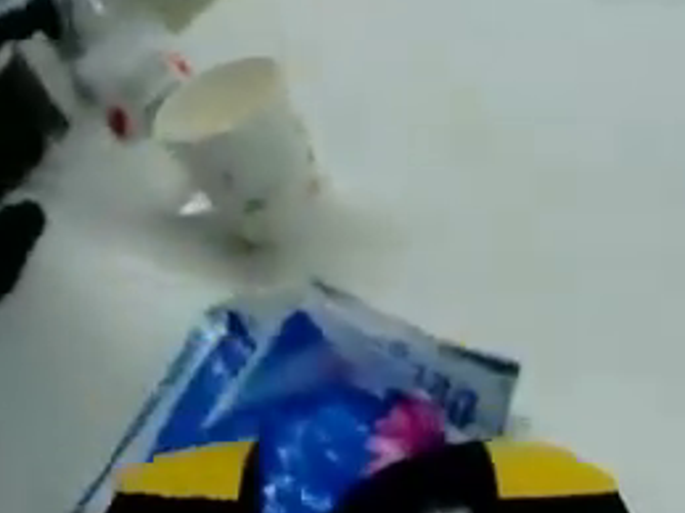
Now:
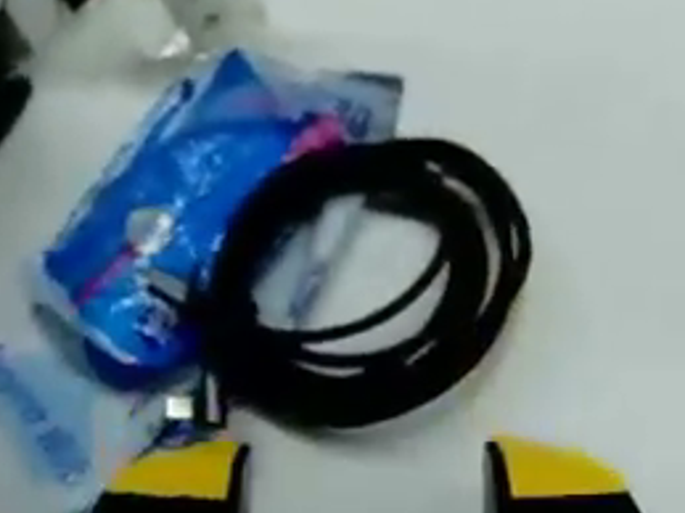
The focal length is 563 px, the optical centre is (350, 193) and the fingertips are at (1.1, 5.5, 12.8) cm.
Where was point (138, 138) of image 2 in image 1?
[180, 378]
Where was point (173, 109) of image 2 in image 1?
[220, 353]
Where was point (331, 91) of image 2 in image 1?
[422, 361]
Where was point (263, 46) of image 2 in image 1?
[323, 255]
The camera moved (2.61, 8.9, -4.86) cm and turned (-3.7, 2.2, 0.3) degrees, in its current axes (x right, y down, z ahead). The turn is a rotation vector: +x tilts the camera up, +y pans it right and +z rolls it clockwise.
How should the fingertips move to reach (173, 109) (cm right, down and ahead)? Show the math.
In image 1: (220, 353)
Lens distortion: small
Without the rotation = (220, 353) rotated by (3.7, -2.2, -0.3) degrees = (200, 316)
Disparity in y = 316 − 109 = 207 px
Pixels from centre = 316 − 193 = 123 px
Depth = (focal length × move down − pixels from centre × move ahead) / disparity = (563 × 8.9 − 123 × (-4.86)) / 207 = (5010.7 − (-597.78)) / 207 = 5608.48 / 207 = 27.1 cm
Right of the camera ≈ -8.9 cm
Down from the camera ≈ -4.2 cm
From the fingertips = (right, down, depth) − fingertips = (-8.9, -4.2, 27.1) − (1.1, 5.5, 12.8) = (-10.0, -9.7, 14.3) cm
Between the fingers? no
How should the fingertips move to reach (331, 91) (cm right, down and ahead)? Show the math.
In image 1: (422, 361)
Lens distortion: small
Without the rotation = (422, 361) rotated by (3.7, -2.2, -0.3) degrees = (400, 321)
Disparity in y = 321 − 91 = 230 px
Pixels from centre = 321 − 193 = 128 px
Depth = (focal length × move down − pixels from centre × move ahead) / disparity = (563 × 8.9 − 128 × (-4.86)) / 230 = (5010.7 − (-622.08)) / 230 = 5632.78 / 230 = 24.5 cm
Right of the camera = (x − centre x) × depth / focal length = (331 − 350) × 24.5 / 563 = -0.8 cm
Down from the camera = (y − centre y) × depth / focal length = (91 − 193) × 24.5 / 563 = -4.4 cm
From the fingertips = (right, down, depth) − fingertips = (-0.8, -4.4, 24.5) − (1.1, 5.5, 12.8) = (-1.9, -9.9, 11.7) cm
Between the fingers? no
